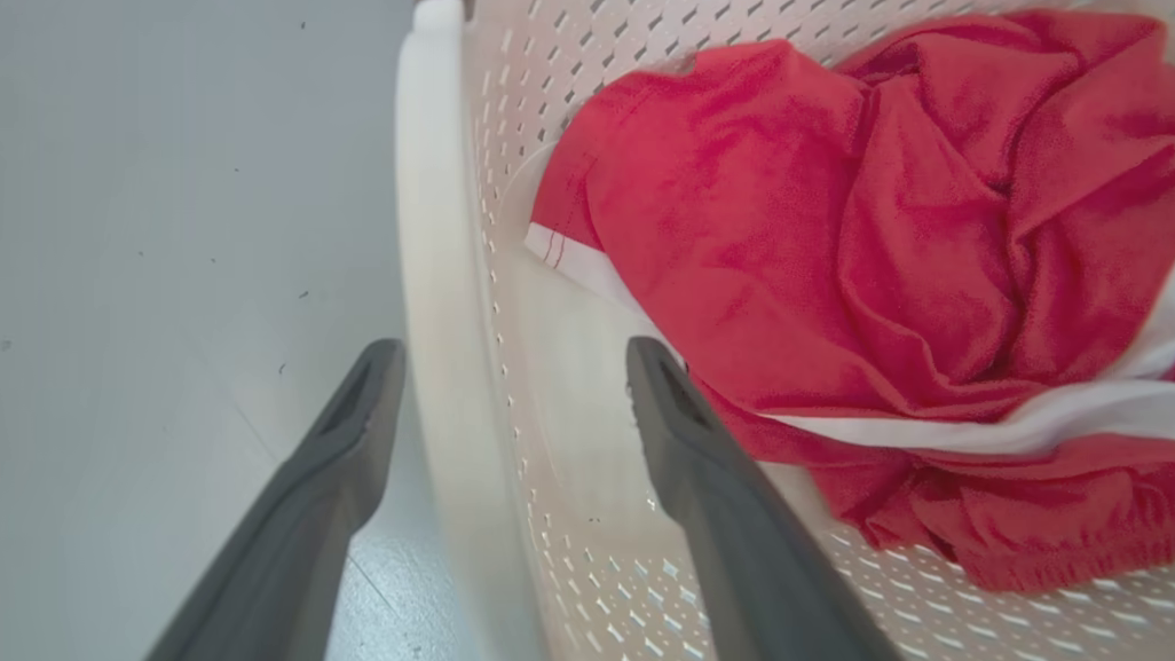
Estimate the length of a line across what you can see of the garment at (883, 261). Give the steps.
True span ≈ 19.1 cm
Opposite edges: (881, 545), (885, 40)
Span in pixels = √((885 - 881)² + (545 - 40)²) = 505 px
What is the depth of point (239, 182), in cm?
22.6
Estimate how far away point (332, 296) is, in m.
0.225
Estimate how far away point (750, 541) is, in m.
0.063
